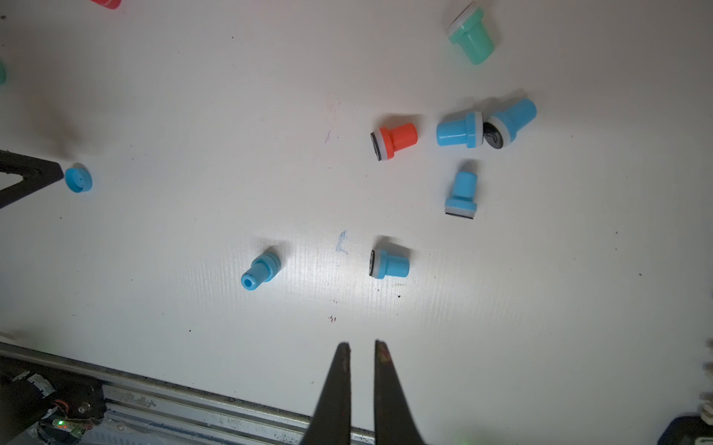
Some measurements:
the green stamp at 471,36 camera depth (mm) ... 184
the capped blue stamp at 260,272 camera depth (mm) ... 246
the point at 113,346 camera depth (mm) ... 331
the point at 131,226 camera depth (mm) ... 284
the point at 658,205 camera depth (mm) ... 208
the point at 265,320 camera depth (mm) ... 287
